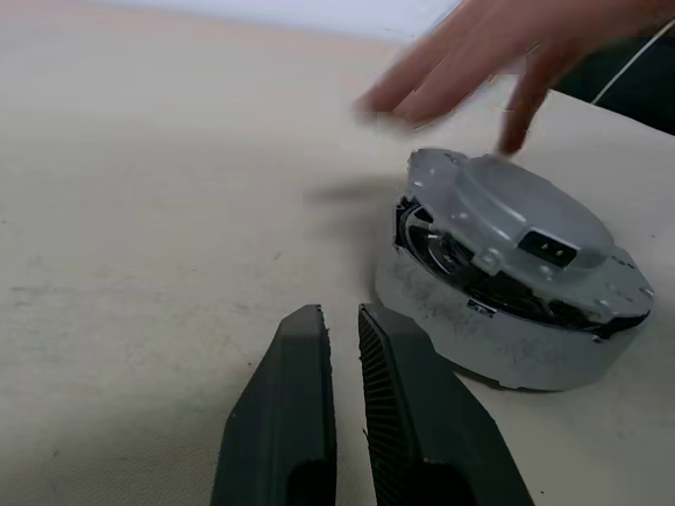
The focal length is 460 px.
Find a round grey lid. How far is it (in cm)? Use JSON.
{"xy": [517, 216], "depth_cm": 13.6}
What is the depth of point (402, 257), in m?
0.155
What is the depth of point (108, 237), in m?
0.169
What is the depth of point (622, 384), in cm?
15.8
